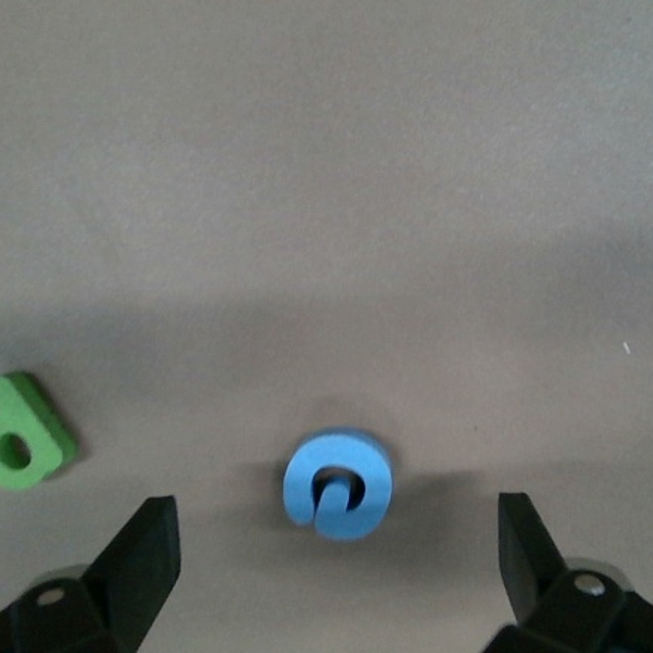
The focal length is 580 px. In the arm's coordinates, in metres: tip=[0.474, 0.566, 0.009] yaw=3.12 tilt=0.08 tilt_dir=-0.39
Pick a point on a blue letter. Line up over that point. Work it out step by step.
Blue letter: pixel (336, 486)
Spot straight below the gripper: (339, 504)
Error right in the picture ~ -0.001 m
Error up in the picture ~ 0.006 m
Picture right, in the arm's axes = (cos(yaw), sin(yaw)) = (cos(3.12), sin(3.12)) = (-1.000, 0.022)
Picture up, in the arm's axes = (-sin(yaw), cos(yaw)) = (-0.022, -1.000)
Move = error right * picture right + error up * picture up = -0.001 * (-1.000, 0.022) + 0.006 * (-0.022, -1.000) = (0.001, -0.006) m
Target = tip + move = (0.474, 0.566) + (0.001, -0.006) = (0.475, 0.560) m
Length of the move = sqrt(0.001**2 + (-0.006)**2) = 0.006 m
Lined up to begin with (within 0.02 m)? 0.006 < 0.02, so yes
